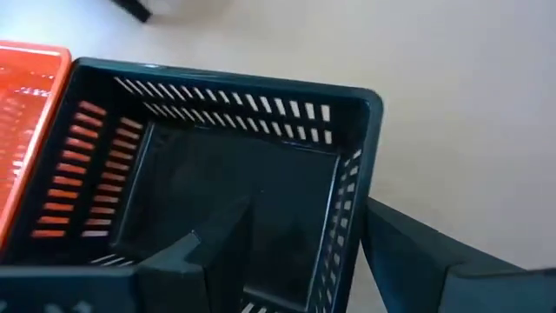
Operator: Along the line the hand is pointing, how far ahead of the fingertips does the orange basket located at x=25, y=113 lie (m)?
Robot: 0.116 m
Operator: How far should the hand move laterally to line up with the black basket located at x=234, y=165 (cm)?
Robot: left: 3.7 cm
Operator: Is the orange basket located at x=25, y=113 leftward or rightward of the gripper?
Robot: left
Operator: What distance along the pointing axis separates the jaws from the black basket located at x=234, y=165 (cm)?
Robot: 5.7 cm
